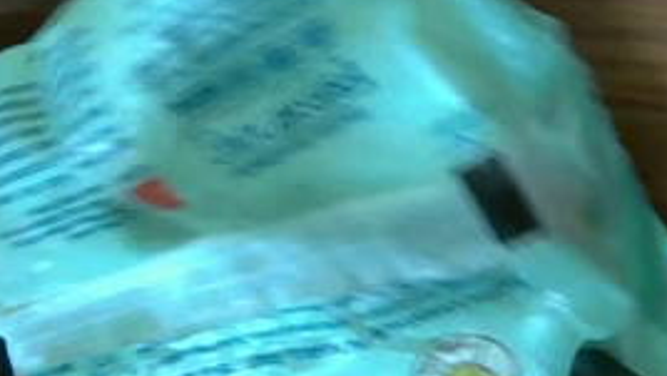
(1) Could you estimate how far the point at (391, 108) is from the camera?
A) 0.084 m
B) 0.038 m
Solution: A
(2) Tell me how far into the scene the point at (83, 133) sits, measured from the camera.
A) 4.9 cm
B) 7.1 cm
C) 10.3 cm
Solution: C
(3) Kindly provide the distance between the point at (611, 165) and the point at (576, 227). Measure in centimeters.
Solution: 1.1 cm
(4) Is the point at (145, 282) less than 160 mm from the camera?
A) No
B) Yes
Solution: B
